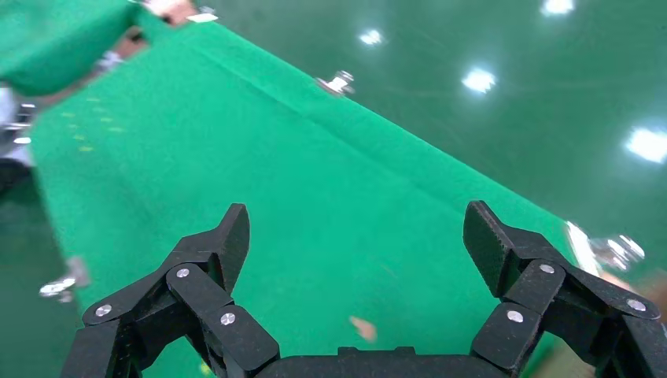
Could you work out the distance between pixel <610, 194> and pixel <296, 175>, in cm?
42.6cm
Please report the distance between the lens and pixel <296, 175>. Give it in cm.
55.9cm
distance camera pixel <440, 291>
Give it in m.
0.413m
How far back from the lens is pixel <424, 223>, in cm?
46.1cm
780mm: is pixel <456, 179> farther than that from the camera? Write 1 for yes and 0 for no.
0
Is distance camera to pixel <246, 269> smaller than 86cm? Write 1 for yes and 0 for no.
1
